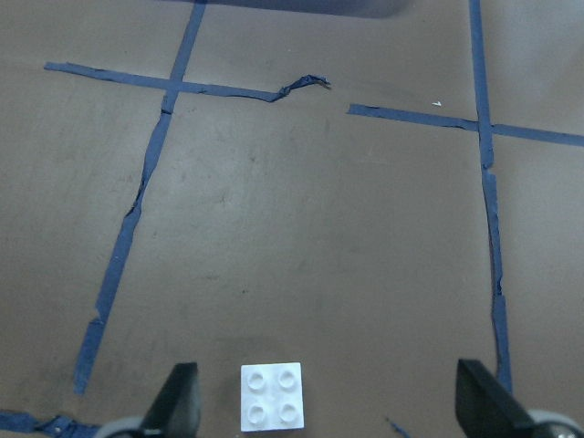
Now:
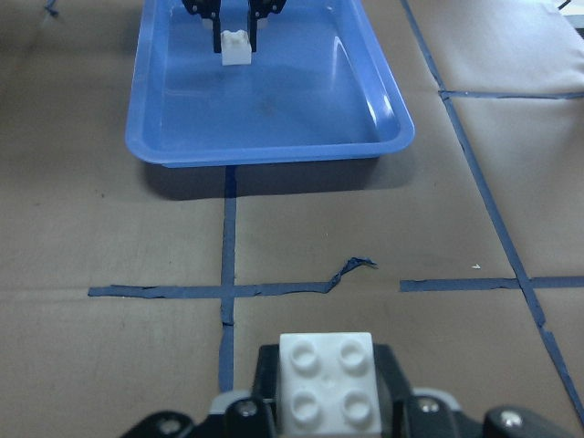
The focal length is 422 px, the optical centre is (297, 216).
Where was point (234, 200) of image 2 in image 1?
[204, 6]
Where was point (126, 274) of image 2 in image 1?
[82, 55]
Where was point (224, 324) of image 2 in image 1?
[163, 112]
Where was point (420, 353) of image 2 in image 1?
[347, 168]
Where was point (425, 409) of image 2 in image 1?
on the gripper
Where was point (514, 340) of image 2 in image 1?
[450, 175]
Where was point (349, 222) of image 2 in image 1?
[315, 42]
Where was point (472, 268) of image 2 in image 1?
[432, 104]
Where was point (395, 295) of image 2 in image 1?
[341, 115]
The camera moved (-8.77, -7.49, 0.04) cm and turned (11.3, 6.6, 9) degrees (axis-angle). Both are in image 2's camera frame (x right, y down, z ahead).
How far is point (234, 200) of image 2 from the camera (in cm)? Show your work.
In image 1: (204, 6)
Lens distortion: small
Without the rotation = (204, 6) rotated by (-11.3, -6.6, -9) degrees = (135, 116)
Parallax in x = 135 - 234 = -99 px
Pixels from centre = 135 - 297 = -162 px
Depth = (focal length × move right - pixels from centre × move ahead) / parallax = (422 × (-8.77) - (-162) × 0.04) / (-99) = (-3700.94 - (-6.48)) / (-99) = -3694.46 / (-99) = 37.3 cm
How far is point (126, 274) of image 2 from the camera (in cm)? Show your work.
In image 1: (82, 55)
Lens distortion: small
Without the rotation = (82, 55) rotated by (-11.3, -6.6, -9) degrees = (12, 176)
Parallax in x = 12 - 126 = -114 px
Pixels from centre = 12 - 297 = -285 px
Depth = (focal length × move right - pixels from centre × move ahead) / parallax = (422 × (-8.77) - (-285) × 0.04) / (-114) = (-3700.94 - (-11.4)) / (-114) = -3689.54 / (-114) = 32.4 cm
